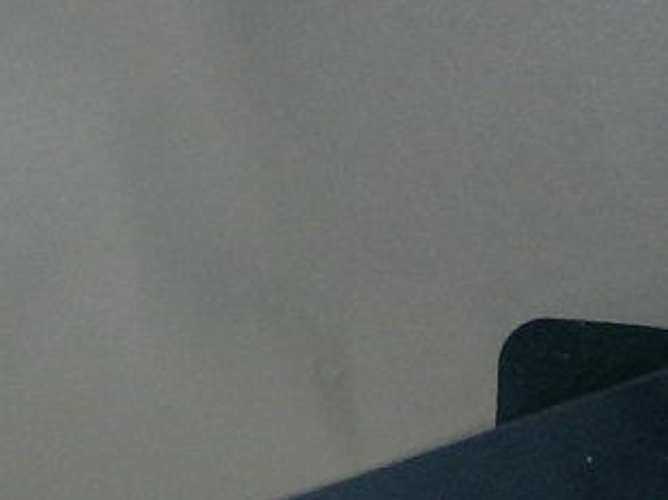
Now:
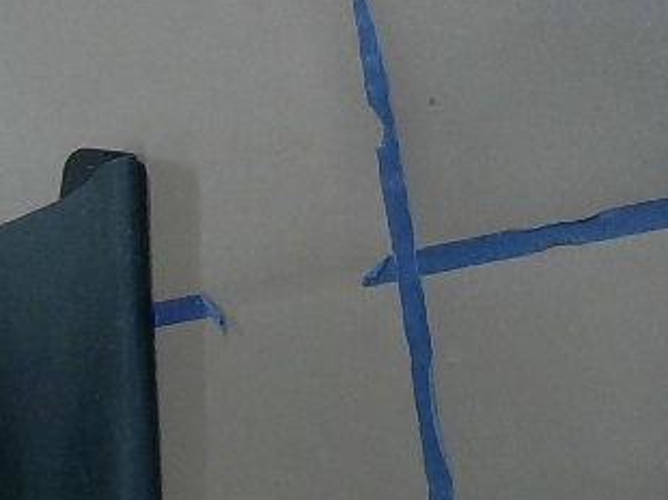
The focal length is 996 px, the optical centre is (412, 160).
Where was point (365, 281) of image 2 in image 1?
out of view
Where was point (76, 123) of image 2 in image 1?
[515, 268]
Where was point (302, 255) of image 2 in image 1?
out of view
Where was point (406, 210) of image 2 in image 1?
out of view
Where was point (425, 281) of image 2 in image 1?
out of view
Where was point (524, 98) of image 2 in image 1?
out of view
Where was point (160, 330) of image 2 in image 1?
out of view
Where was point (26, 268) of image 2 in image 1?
out of view
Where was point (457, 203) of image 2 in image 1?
out of view
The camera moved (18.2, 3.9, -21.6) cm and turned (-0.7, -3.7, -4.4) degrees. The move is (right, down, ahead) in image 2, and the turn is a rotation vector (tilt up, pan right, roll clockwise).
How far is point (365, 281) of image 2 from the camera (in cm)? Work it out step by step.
In image 1: out of view, so can't triangulate
Depth by eye ≈ 37.3 cm
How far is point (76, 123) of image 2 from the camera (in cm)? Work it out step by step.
In image 1: (515, 268)
Lens distortion: small
Corrected for the turn = (515, 268) rotated by (0.7, 3.7, 4.4) degrees = (572, 267)
Parallax in x = 572 - 76 = 496 px
Pixels from centre = 572 - 412 = 160 px
Depth = (focal length * move right - pixels from centre * move ahead) / parallax = (996 * 18.2 - 160 * (-21.6)) / 496 = (18127.2 - (-3456)) / 496 = 21583.2 / 496 = 43.5 cm
